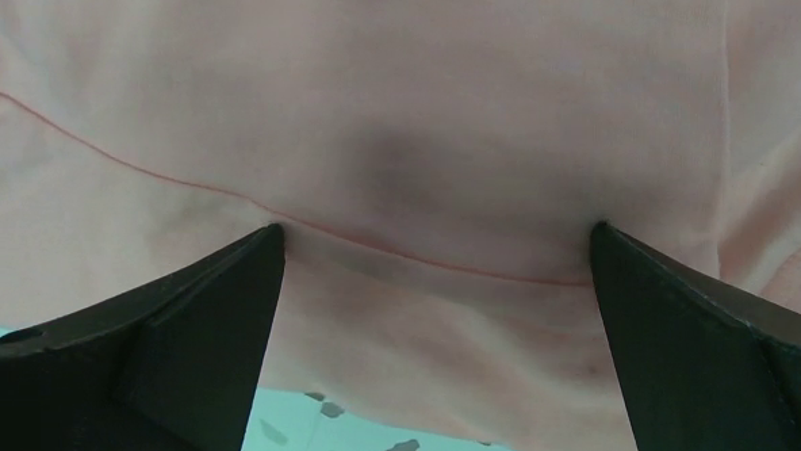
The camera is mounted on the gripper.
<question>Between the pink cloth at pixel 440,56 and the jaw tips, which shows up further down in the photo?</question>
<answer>The jaw tips</answer>
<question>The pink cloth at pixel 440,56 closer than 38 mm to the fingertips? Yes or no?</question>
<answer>No</answer>
